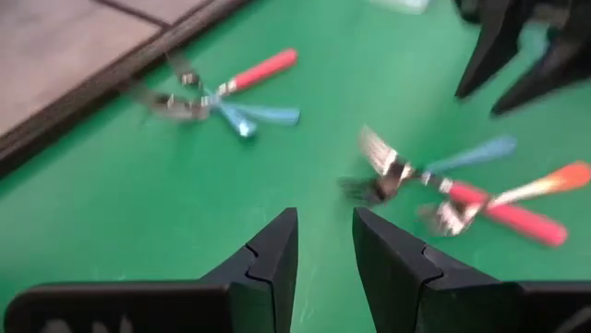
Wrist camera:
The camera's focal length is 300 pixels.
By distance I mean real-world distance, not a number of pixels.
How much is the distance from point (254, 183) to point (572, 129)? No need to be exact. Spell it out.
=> Fourteen inches.
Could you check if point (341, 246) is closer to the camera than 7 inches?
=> No.
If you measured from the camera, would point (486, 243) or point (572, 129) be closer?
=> Point (486, 243).
